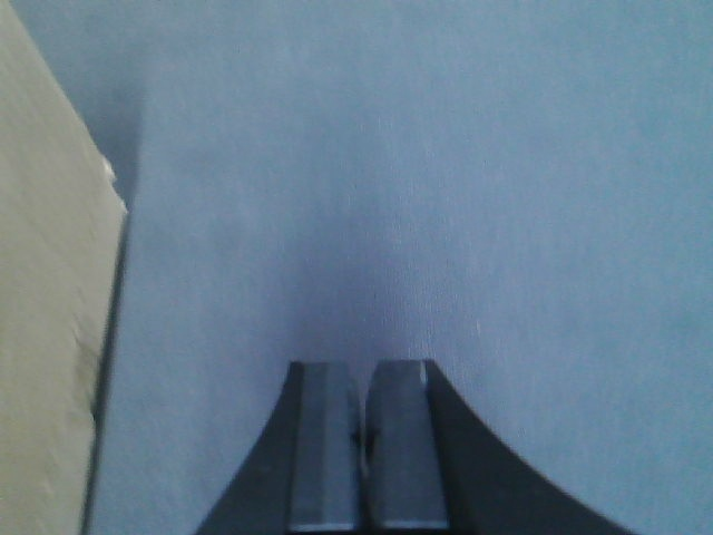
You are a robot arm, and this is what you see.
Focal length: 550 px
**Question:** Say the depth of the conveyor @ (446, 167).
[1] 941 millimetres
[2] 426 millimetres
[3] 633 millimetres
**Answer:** 2

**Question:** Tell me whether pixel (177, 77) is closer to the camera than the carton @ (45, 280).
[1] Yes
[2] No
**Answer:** 2

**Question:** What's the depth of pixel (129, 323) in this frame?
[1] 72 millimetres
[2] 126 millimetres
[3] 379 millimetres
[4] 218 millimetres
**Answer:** 3

